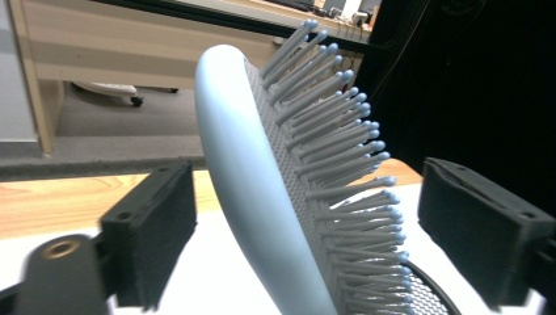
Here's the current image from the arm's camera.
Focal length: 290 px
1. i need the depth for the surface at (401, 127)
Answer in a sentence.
The estimated depth of the surface at (401, 127) from the camera is 144.6 cm.
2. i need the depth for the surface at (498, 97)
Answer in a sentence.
The estimated depth of the surface at (498, 97) from the camera is 106.0 cm.
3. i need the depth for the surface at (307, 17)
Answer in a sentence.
The estimated depth of the surface at (307, 17) from the camera is 131.4 cm.
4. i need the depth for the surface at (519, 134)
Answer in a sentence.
The estimated depth of the surface at (519, 134) from the camera is 100.0 cm.
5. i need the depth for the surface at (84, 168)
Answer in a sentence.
The estimated depth of the surface at (84, 168) from the camera is 115.7 cm.
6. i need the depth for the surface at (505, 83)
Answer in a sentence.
The estimated depth of the surface at (505, 83) from the camera is 103.7 cm.
